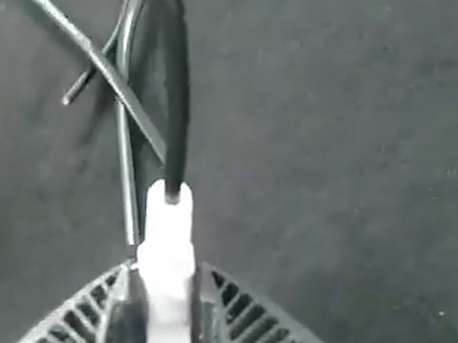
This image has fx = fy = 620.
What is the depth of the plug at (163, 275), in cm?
12.9
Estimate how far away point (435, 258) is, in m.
0.185
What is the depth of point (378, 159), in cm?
19.7
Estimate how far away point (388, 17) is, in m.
0.213
